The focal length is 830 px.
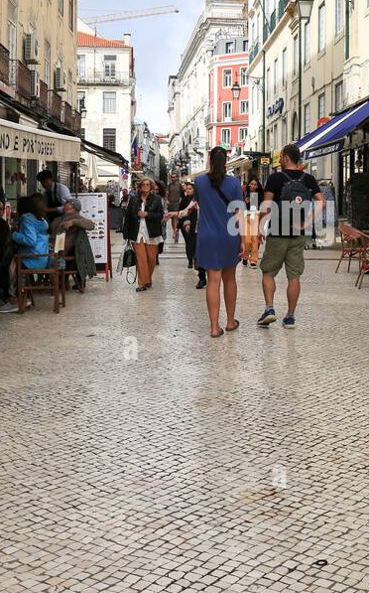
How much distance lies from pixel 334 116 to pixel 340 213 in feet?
10.6

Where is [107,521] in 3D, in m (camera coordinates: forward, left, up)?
(3.93, 0.34, -1.03)

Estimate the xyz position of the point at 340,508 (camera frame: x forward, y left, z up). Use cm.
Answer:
(398, -75, -101)

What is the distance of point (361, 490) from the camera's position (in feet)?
13.8

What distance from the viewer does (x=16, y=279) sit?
1100 centimetres

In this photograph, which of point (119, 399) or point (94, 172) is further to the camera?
point (94, 172)

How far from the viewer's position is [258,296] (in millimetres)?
12517

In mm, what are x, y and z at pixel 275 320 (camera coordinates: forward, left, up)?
(9599, -1056, -271)

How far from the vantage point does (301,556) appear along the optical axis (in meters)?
3.47

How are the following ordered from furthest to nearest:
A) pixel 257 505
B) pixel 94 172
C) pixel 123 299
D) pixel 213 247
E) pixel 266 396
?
pixel 94 172 > pixel 123 299 > pixel 213 247 > pixel 266 396 > pixel 257 505

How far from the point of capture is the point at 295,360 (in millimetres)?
7340

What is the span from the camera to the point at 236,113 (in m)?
74.5

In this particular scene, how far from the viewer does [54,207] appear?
41.9 ft

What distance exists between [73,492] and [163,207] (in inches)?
370

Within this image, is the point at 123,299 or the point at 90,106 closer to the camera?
the point at 123,299

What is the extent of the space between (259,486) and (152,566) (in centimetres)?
100

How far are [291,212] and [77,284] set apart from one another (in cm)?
582

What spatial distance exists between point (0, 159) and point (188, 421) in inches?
698

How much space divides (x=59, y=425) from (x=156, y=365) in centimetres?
196

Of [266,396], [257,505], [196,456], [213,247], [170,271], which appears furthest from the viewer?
[170,271]

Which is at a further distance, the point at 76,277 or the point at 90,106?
the point at 90,106

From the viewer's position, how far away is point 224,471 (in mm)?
4522

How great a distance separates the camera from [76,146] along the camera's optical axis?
1450 centimetres
